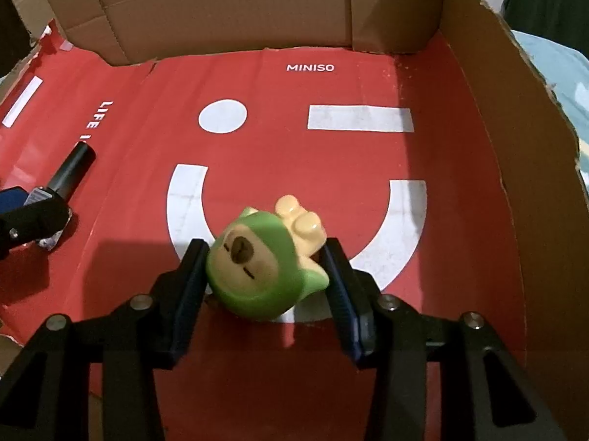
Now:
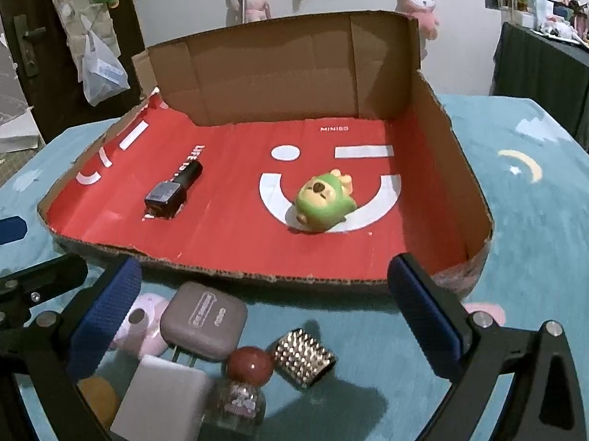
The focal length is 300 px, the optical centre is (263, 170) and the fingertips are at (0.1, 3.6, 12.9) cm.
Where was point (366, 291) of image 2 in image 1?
out of view
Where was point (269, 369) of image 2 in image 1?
out of view
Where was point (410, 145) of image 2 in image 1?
[443, 111]
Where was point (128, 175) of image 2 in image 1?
[11, 168]
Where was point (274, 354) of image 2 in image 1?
out of view
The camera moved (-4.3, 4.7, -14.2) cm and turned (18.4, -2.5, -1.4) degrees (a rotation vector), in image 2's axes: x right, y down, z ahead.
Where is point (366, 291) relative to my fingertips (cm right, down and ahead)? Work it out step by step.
Match in image 1: out of view, so can't triangulate
Estimated depth ≈ 15.9 cm
Right of the camera ≈ 6.1 cm
Down from the camera ≈ 7.1 cm
Offset = (right, down, depth) - fingertips = (6.1, 7.1, 15.9) - (0.1, 3.6, 12.9) = (6.0, 3.5, 3.0) cm
Between the fingers? no
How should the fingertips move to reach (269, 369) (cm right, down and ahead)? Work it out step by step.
Match in image 1: out of view, so can't triangulate
Estimated depth ≈ 13.8 cm
Right of the camera ≈ 0.3 cm
Down from the camera ≈ 10.9 cm
Offset = (right, down, depth) - fingertips = (0.3, 10.9, 13.8) - (0.1, 3.6, 12.9) = (0.2, 7.3, 0.9) cm
Between the fingers? no
